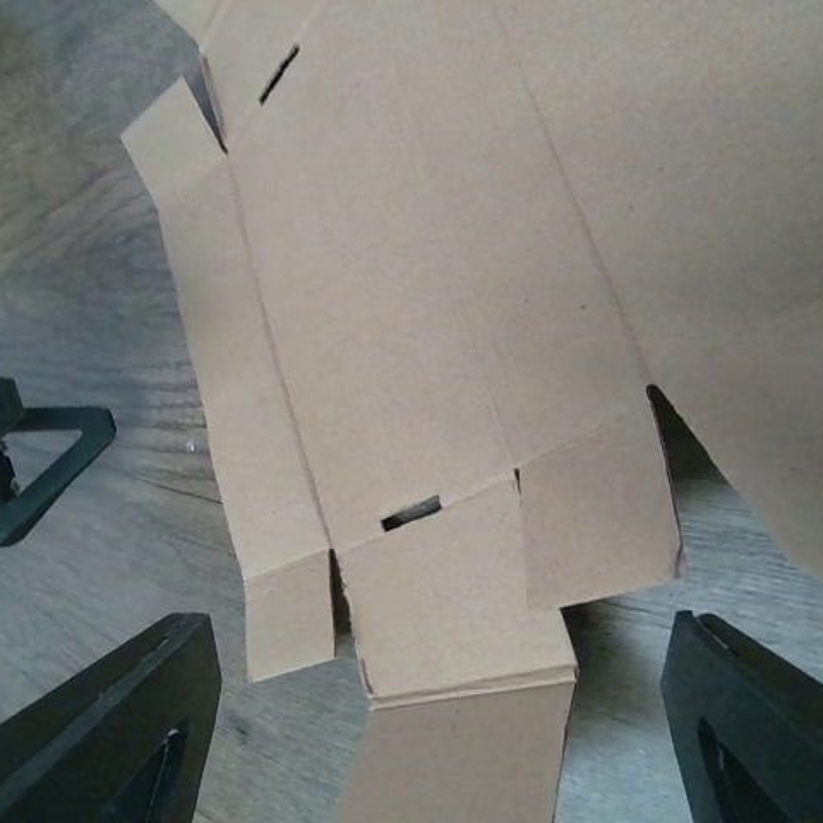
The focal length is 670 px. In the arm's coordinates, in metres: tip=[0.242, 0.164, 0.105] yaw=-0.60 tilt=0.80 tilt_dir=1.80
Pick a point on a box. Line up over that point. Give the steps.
Box: at (462, 223)
Where the gripper would land: (667, 565)
Error right in the image ≈ -0.059 m
Error up in the image ≈ 0.100 m
Image right, in the arm's axes = (cos(yaw), sin(yaw)) = (cos(-0.60), sin(-0.60)) = (0.825, -0.565)
Image up, in the arm's axes = (-sin(yaw), cos(yaw)) = (0.565, 0.825)
Move = error right × image right + error up × image up = -0.059 × (0.825, -0.565) + 0.100 × (0.565, 0.825) = (0.008, 0.116) m
New position = tip + move = (0.242, 0.164) + (0.008, 0.116) = (0.250, 0.280) m
Length of the move = √(0.008² + 0.116²) = 0.116 m
Already lined up (within 0.02 m)? 0.116 ≥ 0.02, so no
